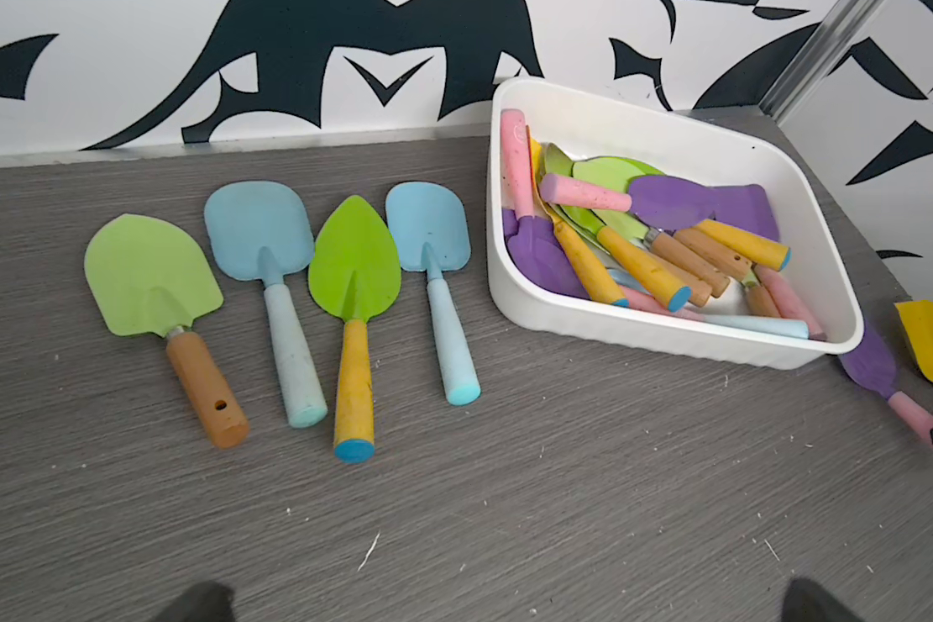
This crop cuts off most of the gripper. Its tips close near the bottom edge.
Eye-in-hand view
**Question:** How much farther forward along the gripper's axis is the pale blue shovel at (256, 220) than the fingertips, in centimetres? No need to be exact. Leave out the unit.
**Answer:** 36

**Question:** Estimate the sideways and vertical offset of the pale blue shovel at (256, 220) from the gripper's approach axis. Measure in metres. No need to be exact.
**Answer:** left: 0.19, down: 0.06

